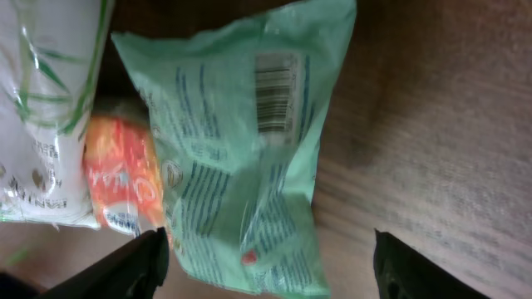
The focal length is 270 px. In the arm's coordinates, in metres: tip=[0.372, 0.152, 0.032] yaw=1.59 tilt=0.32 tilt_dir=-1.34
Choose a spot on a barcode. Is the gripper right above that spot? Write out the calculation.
Barcode: at (276, 70)
Going straight down, the gripper lands at: (264, 244)
Gap right in the picture: about -0.001 m
Gap up in the picture: about 0.059 m
Picture right, in the arm's axes = (cos(yaw), sin(yaw)) = (cos(1.59), sin(1.59)) = (-0.019, 1.000)
Picture up, in the arm's axes = (-sin(yaw), cos(yaw)) = (-1.000, -0.019)
Move = gap right * picture right + gap up * picture up = -0.001 * (-0.019, 1.000) + 0.059 * (-1.000, -0.019) = (-0.059, -0.002) m
Target = tip + move = (0.372, 0.152) + (-0.059, -0.002) = (0.313, 0.150) m
Length of the move = sqrt((-0.059)^2 + (-0.002)^2) = 0.059 m
Lined up (within 0.02 m)? 0.059 >= 0.02, so no
